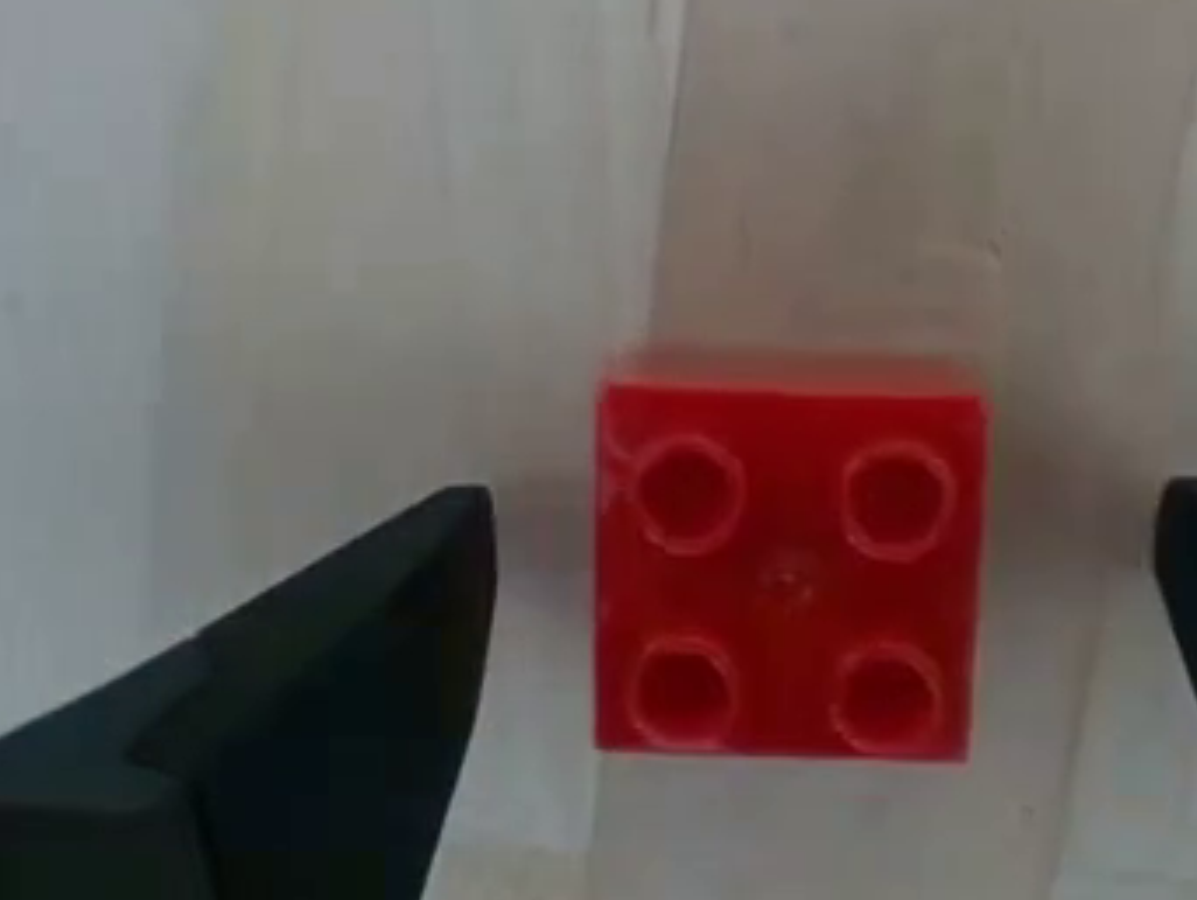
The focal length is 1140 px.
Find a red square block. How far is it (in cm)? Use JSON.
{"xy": [792, 562], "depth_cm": 9.1}
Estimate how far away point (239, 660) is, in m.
0.07
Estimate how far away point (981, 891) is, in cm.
11.6
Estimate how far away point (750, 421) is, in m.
0.09
